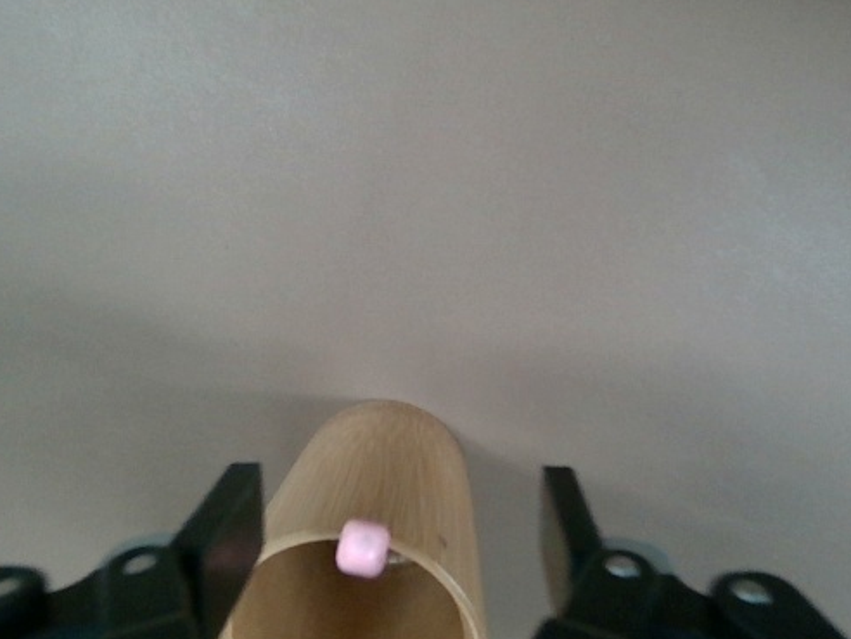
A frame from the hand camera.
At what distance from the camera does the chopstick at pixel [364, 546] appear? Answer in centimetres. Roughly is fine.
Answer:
18
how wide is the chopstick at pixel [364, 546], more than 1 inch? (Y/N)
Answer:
N
